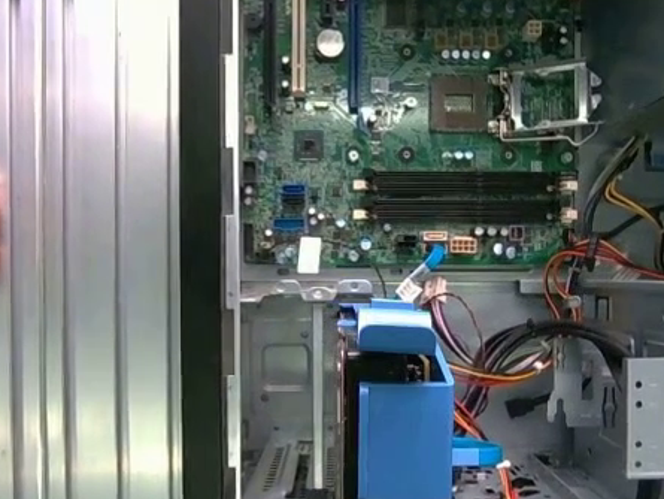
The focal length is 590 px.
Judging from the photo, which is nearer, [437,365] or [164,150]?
[437,365]

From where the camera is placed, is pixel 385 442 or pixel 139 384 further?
pixel 139 384

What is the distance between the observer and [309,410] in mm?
440

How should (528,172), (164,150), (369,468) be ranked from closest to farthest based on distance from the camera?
(369,468), (528,172), (164,150)

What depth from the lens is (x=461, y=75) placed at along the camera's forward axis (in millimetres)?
437

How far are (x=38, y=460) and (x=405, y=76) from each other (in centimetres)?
40.1

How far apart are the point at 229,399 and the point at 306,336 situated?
168 millimetres

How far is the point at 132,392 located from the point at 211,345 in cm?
20.8

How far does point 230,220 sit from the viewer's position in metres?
0.283

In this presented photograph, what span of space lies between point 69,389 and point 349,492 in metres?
0.386

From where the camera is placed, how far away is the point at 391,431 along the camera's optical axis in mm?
121

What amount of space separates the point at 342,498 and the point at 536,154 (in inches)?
14.29

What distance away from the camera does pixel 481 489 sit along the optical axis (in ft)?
1.192

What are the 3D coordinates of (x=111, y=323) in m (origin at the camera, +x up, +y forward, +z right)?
(-0.057, 0.451, -0.169)

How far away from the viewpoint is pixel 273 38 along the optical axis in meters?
0.434

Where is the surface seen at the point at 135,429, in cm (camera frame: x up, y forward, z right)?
(-13.8, 44.7, -15.1)

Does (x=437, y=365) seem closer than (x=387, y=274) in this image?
Yes

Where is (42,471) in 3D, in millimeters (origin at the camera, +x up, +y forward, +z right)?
(-171, 446, -223)

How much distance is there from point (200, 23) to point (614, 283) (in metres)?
0.279

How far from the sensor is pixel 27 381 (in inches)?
17.67

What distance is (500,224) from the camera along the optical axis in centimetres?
42.8

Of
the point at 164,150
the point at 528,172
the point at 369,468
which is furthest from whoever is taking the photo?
the point at 164,150

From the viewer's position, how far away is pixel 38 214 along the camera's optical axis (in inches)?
17.94
